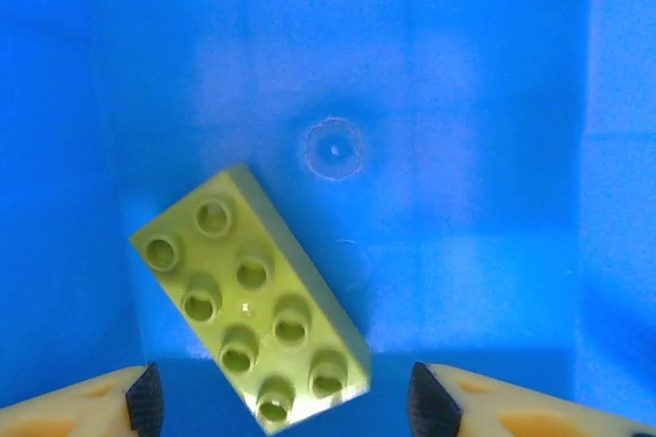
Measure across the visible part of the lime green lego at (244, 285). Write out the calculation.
Physical size ≈ 6.2 cm
Endpoints: (184, 197), (328, 408)
Apparent size = sqrt((328 - 184)^2 + (408 - 197)^2) = 255 px
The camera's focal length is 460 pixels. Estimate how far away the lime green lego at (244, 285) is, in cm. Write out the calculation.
Distance from the camera = focal length * physical size / apparent size = 460 * 6.2 / 255 = 11.2 cm
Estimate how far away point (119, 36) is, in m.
0.124
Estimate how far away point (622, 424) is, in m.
0.065
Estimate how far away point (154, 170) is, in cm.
13.0
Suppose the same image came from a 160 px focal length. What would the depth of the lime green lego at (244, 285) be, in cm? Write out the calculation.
Distance from the camera = focal length * physical size / apparent size = 160 * 6.2 / 255 = 3.9 cm
